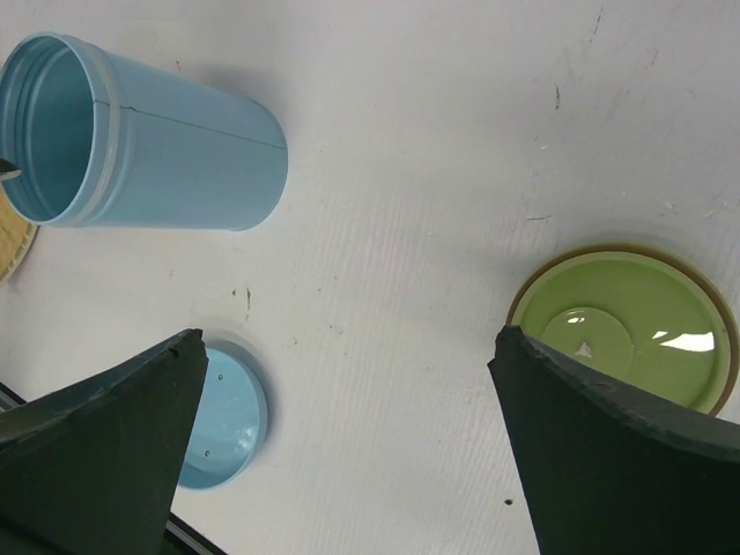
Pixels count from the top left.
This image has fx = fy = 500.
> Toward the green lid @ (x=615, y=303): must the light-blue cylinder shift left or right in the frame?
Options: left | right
right
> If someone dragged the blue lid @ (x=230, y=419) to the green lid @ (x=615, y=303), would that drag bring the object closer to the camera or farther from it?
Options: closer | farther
closer
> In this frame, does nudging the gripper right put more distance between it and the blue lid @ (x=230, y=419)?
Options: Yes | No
Yes
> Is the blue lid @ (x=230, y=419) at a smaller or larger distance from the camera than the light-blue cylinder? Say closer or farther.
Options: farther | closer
farther
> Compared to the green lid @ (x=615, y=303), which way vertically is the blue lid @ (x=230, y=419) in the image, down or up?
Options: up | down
down
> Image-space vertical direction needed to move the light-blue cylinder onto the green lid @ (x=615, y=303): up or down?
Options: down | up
down
